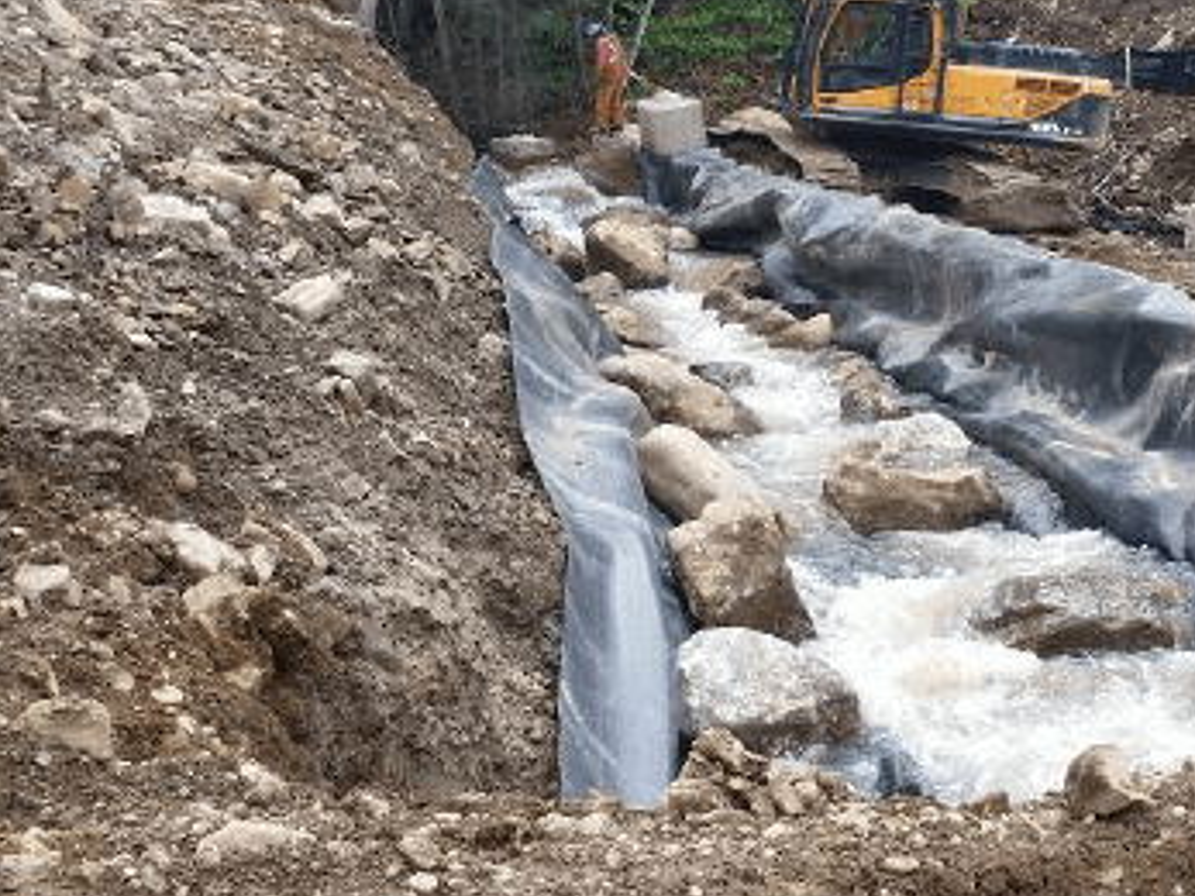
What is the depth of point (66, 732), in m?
4.609
